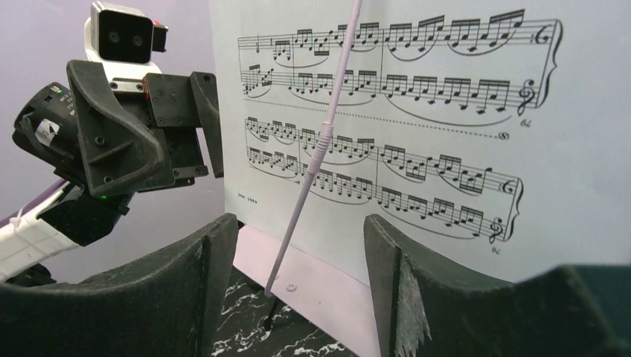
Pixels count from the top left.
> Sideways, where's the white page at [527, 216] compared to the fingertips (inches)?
3.0 inches to the right
